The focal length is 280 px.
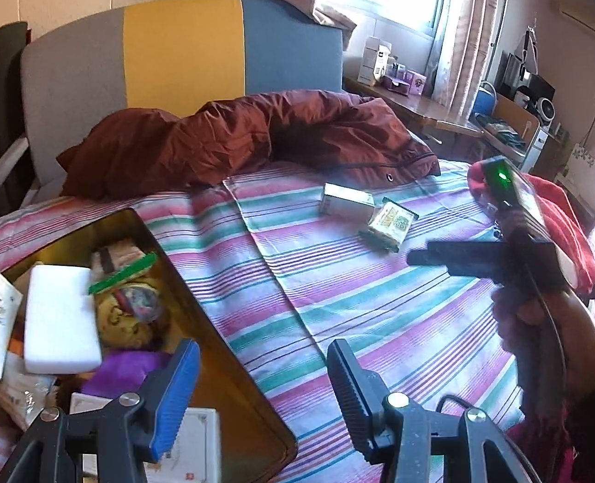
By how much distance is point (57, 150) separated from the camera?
2.105 ft

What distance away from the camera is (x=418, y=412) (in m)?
0.07

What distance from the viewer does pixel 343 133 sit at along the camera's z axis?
1.463 feet

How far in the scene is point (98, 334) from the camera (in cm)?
15.8

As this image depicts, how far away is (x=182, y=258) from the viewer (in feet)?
0.94

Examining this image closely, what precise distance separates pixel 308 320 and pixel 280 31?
932mm

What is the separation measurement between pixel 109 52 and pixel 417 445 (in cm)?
100.4

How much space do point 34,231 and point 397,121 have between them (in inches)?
25.45

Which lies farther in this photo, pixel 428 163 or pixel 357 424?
pixel 428 163

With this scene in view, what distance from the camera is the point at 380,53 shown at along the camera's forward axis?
3.350ft

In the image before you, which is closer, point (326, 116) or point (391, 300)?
point (391, 300)

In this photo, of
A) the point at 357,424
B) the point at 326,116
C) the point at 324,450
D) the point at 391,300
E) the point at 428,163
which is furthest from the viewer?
the point at 428,163

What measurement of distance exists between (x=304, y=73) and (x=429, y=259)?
87.2 cm

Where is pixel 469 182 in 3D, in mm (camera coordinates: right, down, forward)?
(411, -148, 576)

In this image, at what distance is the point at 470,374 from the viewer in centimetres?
23.7

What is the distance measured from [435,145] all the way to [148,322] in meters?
1.30

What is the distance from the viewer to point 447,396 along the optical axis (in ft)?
0.69

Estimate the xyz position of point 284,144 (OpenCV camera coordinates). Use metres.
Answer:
(-0.019, -0.162, 0.456)

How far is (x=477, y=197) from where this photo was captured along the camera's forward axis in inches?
20.87

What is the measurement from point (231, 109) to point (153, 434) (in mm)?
380

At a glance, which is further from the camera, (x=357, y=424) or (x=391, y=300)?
(x=391, y=300)

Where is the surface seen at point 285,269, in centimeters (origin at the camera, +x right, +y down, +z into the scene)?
(-1.3, 2.9, 29.6)

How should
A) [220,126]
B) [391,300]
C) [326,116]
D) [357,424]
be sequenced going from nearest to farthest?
[357,424]
[391,300]
[220,126]
[326,116]
